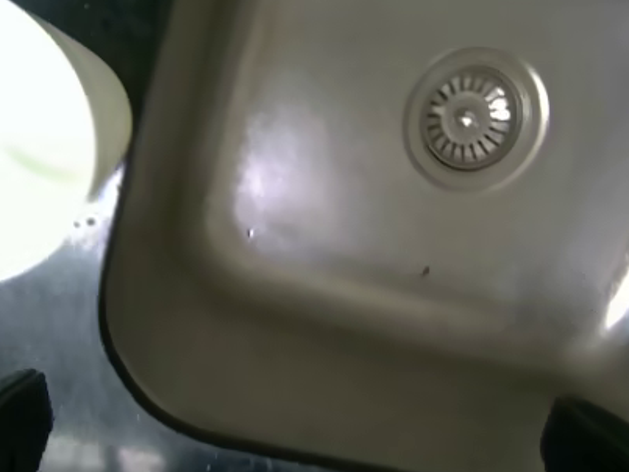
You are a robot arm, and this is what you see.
Q: I need the width of the drain located at (476, 110). Measure in mm. Return JSON.
A: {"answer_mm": 115}
